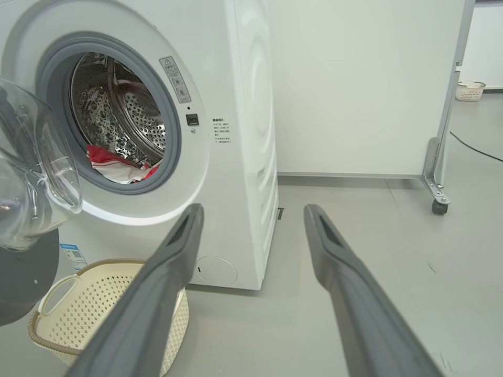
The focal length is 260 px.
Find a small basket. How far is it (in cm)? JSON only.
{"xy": [63, 328], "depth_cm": 51.0}
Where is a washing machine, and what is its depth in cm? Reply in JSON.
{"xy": [146, 71], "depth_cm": 42.3}
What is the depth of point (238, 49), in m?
0.396
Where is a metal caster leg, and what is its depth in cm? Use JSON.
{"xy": [440, 204], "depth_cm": 79.9}
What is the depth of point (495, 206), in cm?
81.9
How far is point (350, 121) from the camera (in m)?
0.892
